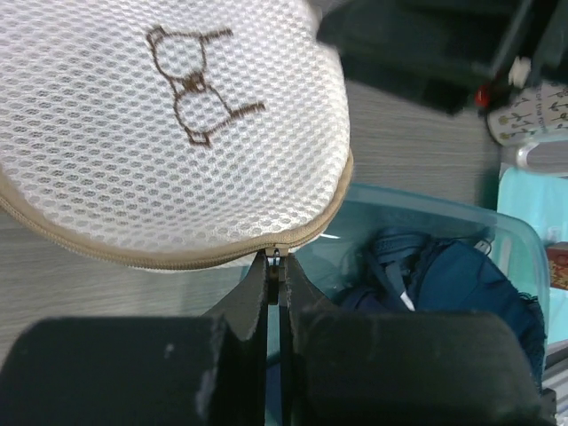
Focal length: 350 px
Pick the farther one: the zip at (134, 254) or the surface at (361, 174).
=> surface at (361, 174)
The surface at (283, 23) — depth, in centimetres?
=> 16.7
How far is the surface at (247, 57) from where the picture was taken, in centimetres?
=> 15.8
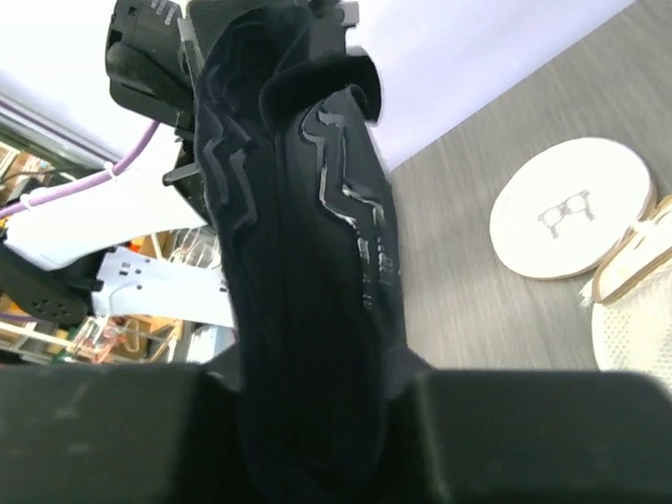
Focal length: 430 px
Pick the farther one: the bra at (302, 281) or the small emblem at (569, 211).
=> small emblem
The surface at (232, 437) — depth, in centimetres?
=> 4.8
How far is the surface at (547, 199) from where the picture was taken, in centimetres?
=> 46.6
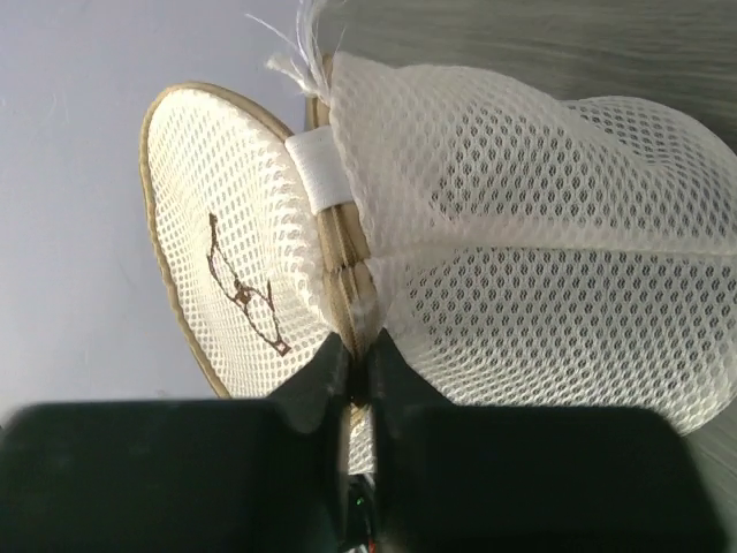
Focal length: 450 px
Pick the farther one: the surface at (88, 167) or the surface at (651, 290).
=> surface at (88, 167)
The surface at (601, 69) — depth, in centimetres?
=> 21.8
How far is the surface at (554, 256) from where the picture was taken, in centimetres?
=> 13.8
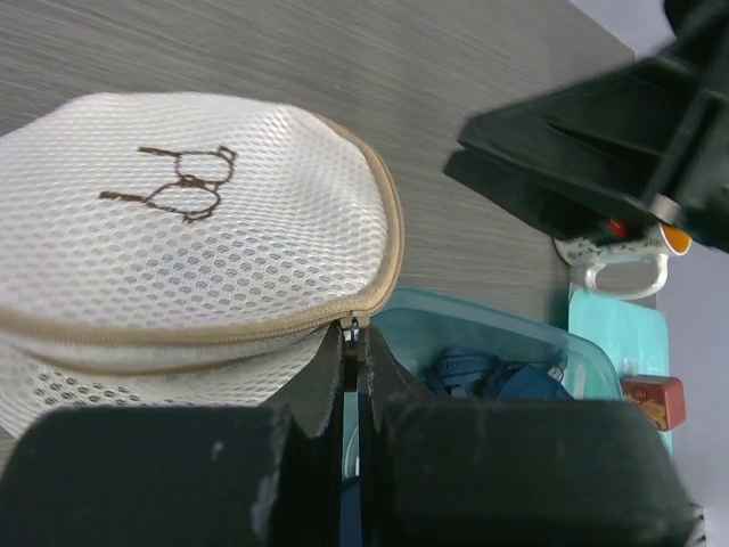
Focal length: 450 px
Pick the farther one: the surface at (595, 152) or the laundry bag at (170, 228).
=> surface at (595, 152)
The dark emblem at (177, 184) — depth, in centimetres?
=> 15.5
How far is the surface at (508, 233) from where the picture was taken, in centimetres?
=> 48.7
